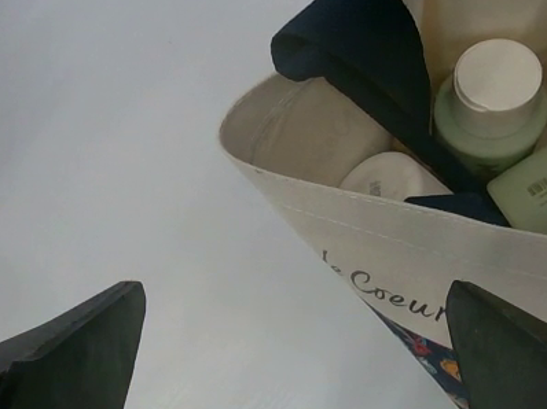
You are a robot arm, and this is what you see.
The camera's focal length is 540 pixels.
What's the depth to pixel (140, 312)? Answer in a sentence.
Pixel (140, 312) is at a depth of 15 centimetres.
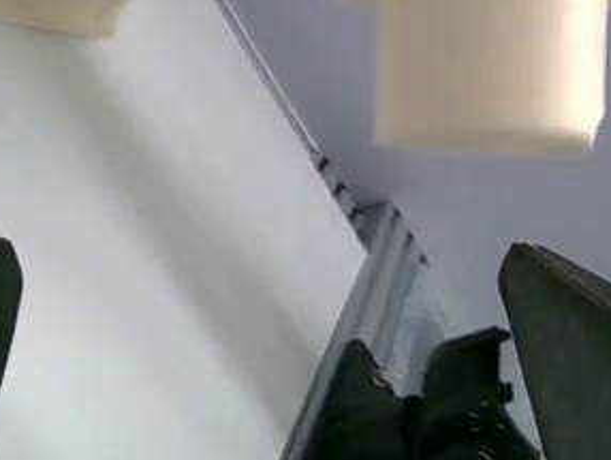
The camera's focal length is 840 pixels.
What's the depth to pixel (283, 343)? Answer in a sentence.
Pixel (283, 343) is at a depth of 61 centimetres.
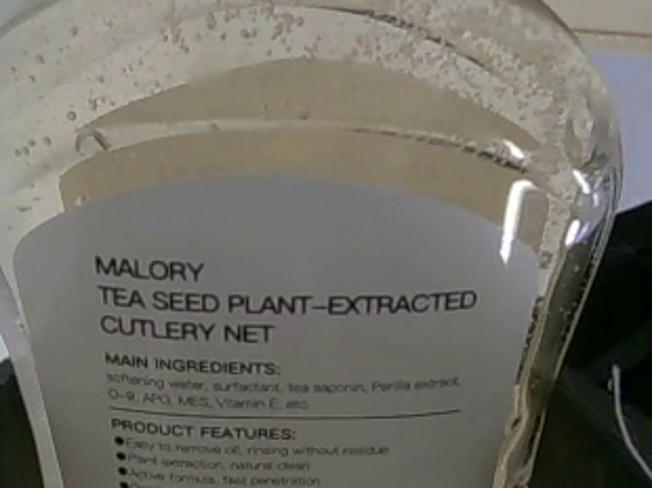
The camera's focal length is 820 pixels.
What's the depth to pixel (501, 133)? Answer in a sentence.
Pixel (501, 133) is at a depth of 10 centimetres.
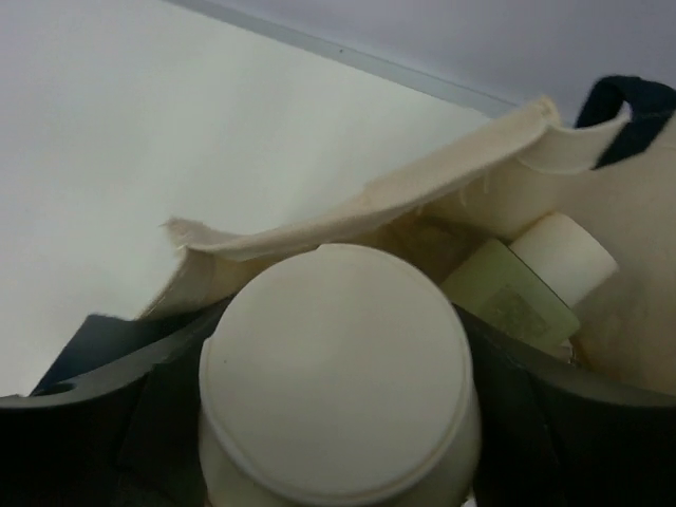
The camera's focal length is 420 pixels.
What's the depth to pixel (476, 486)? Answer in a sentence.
Pixel (476, 486) is at a depth of 10 centimetres.
